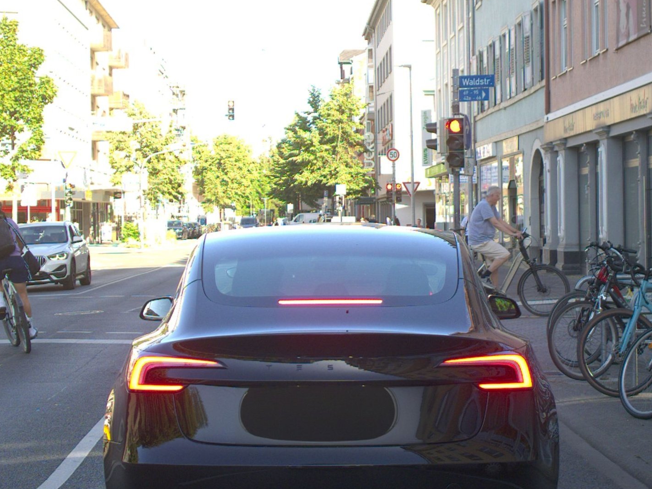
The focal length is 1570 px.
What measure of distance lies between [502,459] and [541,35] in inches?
1475

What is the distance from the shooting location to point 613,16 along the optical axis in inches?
1294

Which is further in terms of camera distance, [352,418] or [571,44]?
[571,44]

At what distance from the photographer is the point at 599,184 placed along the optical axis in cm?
3722

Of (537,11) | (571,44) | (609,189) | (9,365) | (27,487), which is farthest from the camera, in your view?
(537,11)

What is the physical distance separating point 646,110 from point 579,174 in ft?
25.0

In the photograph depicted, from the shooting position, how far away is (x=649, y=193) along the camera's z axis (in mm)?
32277

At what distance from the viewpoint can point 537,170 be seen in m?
43.9

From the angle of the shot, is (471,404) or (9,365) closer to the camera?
(471,404)

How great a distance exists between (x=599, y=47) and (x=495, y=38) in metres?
18.3

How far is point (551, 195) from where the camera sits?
141 ft

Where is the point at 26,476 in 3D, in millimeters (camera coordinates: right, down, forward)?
(-1744, 1345, 9146)

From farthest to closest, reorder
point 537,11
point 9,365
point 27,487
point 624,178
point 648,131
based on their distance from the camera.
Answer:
point 537,11 > point 624,178 > point 648,131 > point 9,365 > point 27,487

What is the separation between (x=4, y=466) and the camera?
9502 millimetres

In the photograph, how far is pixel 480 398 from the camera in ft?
18.9

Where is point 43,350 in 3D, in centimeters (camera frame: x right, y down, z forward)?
(-309, 115, 1717)

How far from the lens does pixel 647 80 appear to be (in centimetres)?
2959

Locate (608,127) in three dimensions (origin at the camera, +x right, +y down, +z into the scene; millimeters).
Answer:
(5967, -2457, 33089)

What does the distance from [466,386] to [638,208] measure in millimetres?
27137

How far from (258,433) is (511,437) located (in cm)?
94

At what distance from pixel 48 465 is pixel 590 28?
27850 millimetres

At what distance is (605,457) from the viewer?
990cm

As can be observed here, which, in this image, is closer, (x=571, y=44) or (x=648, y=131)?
(x=648, y=131)
